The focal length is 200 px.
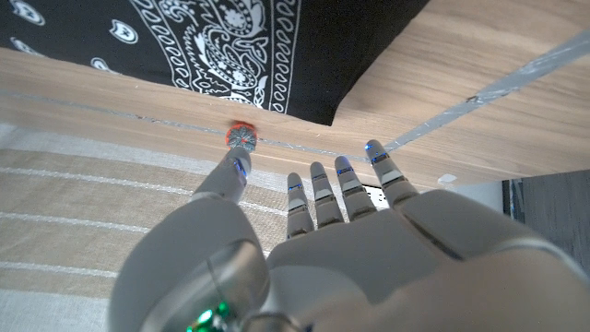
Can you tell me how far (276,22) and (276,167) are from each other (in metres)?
0.40

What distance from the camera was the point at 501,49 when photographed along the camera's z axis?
4.83 inches

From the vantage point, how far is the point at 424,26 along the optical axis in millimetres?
117

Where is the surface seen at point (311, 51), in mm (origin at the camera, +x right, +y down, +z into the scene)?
(14, -75, 139)

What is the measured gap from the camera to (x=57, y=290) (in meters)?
0.50

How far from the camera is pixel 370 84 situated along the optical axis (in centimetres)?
17.1

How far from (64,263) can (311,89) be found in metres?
0.72

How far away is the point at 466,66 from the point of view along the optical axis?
0.453ft

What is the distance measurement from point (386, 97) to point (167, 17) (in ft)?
0.58

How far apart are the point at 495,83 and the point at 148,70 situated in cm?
27.4

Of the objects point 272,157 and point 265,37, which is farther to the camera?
point 272,157

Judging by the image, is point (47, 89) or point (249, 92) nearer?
point (249, 92)

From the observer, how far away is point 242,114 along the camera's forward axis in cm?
26.0

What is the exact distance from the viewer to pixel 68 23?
154 mm

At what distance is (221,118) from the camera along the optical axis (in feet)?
0.93

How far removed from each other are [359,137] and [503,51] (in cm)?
15.7

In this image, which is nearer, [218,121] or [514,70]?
[514,70]

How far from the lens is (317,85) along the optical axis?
0.17m

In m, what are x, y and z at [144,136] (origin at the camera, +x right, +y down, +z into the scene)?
(-0.318, -0.069, 0.446)

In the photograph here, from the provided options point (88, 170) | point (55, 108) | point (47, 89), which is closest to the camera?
point (47, 89)

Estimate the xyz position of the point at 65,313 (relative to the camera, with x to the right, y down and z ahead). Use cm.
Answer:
(-53.4, 30.9, 48.9)

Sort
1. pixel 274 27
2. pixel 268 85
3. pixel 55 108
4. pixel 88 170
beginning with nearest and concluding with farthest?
pixel 274 27
pixel 268 85
pixel 55 108
pixel 88 170

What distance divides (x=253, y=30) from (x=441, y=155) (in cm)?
28.8
